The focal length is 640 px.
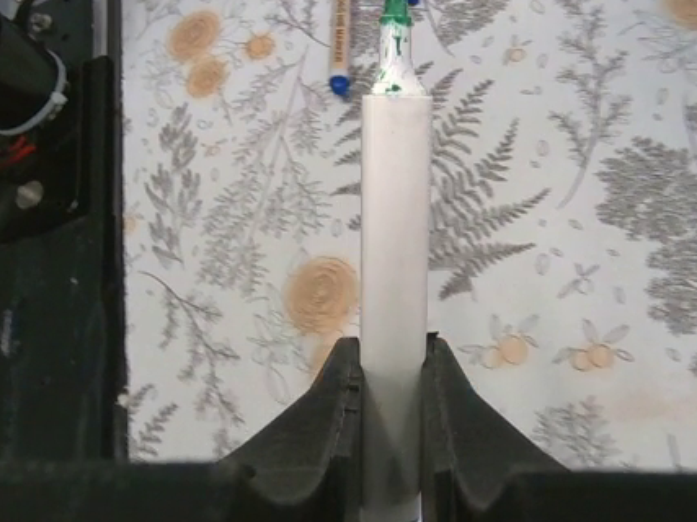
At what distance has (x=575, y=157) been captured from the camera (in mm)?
294

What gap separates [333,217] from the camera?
0.333 metres

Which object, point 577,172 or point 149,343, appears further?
point 149,343

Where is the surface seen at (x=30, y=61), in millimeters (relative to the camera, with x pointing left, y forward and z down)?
(196, 413, -124)

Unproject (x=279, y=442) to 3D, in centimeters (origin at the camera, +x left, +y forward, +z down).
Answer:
(0.9, 8.8, 2.5)

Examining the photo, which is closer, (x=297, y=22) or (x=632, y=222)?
(x=632, y=222)

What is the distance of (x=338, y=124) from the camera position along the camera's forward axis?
35.5 cm

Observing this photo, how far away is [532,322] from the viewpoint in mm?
273

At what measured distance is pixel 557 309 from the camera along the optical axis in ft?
0.889

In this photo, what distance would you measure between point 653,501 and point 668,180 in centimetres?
27.5

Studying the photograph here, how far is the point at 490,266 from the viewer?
11.42 inches

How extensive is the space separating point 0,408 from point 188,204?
154 mm

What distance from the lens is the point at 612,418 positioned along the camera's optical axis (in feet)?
0.807

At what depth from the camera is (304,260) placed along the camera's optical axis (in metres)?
0.330

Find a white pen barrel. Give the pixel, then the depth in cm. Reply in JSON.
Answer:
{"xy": [395, 199], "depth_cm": 11.6}

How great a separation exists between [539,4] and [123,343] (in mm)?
288

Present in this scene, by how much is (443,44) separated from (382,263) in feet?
0.864

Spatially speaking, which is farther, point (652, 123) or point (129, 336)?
point (129, 336)
